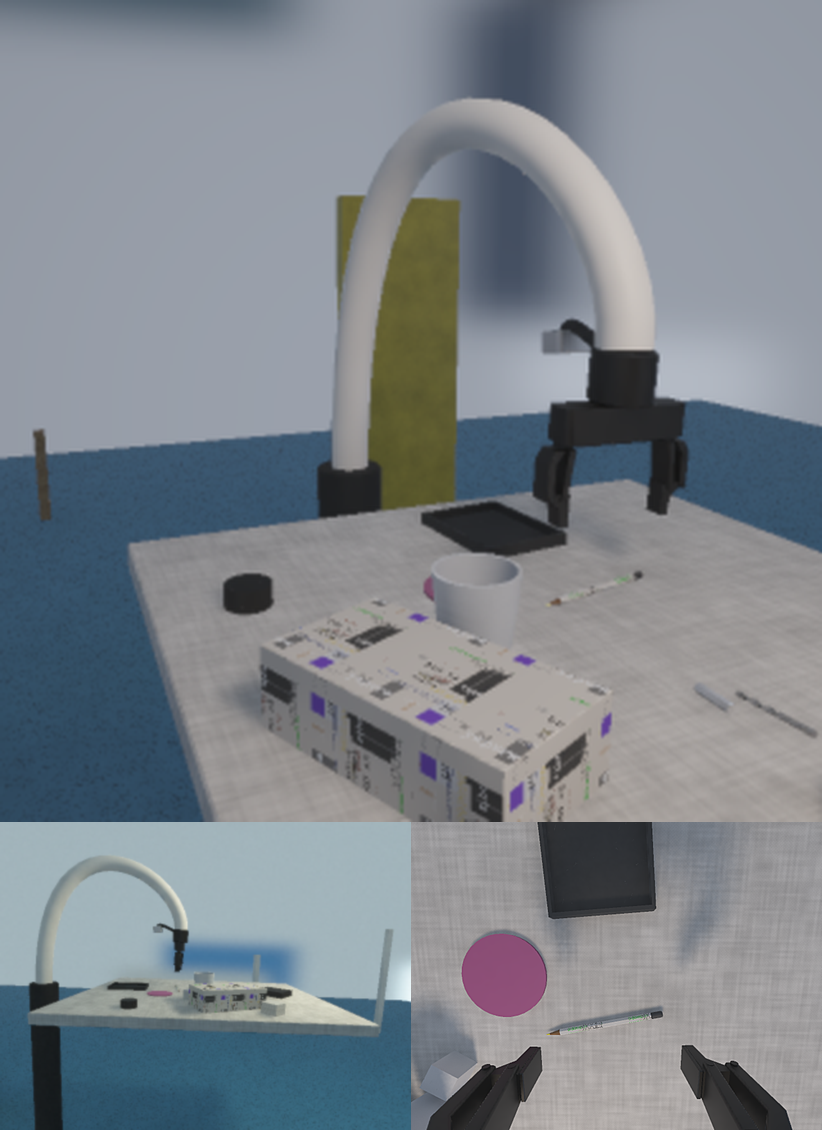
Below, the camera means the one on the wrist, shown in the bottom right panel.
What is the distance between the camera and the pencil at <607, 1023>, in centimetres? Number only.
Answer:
22
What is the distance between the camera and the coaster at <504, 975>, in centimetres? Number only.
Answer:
21
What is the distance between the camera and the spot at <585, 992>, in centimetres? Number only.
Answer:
22
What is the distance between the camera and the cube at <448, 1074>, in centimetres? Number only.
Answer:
20
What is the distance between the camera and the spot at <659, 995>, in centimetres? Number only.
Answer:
22
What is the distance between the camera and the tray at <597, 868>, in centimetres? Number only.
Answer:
20
